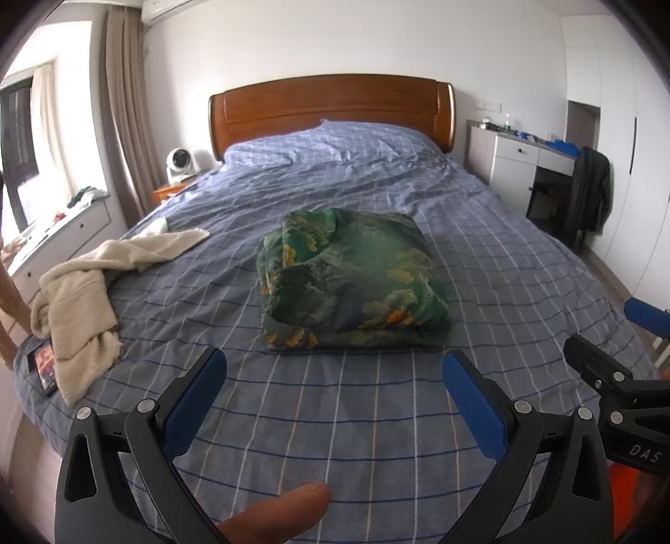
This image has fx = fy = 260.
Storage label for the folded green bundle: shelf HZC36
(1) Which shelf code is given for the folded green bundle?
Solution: HZC36
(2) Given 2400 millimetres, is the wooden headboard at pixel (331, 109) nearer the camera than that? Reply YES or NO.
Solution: YES
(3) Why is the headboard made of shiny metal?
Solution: The headboard isn't metal; it looks like brown wood.
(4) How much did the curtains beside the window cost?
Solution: The photo can't show what the curtains cost.
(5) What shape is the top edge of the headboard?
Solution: Gently curved, like a shallow arch
